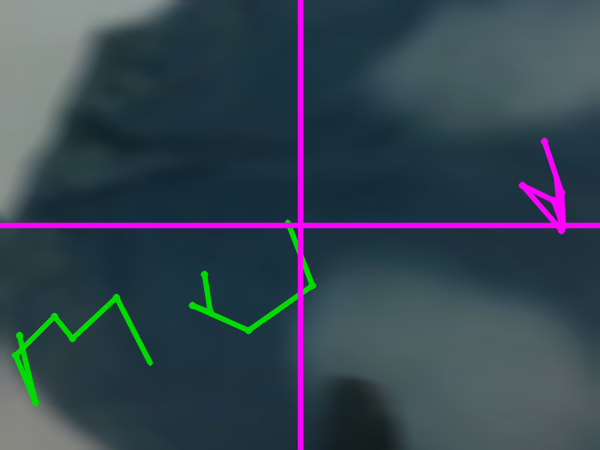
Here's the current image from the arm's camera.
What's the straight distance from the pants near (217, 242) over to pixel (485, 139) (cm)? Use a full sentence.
The real-world distance between the pants near (217, 242) and pixel (485, 139) is approximately 17.4 cm.
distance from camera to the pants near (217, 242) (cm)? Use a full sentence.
From the lens, the pants near (217, 242) are about 59.4 cm away.
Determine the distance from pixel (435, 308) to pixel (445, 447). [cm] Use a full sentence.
The direct distance between pixel (435, 308) and pixel (445, 447) works out to 41.4 cm.
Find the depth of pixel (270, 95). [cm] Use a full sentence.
The distance from the camera to pixel (270, 95) comes out to 64.6 cm.
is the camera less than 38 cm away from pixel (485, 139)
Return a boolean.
False
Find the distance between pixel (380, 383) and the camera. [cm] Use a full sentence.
The distance from the camera to pixel (380, 383) is 50.7 cm.
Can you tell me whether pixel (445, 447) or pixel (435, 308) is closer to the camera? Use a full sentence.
Of the two, pixel (445, 447) and pixel (435, 308), the one nearest the camera is pixel (445, 447).
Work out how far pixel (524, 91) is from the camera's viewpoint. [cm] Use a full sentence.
The camera sees pixel (524, 91) at a depth of 57.0 cm.
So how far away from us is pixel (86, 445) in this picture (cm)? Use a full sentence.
From the viewpoint of this photo, pixel (86, 445) is 55.9 cm away.
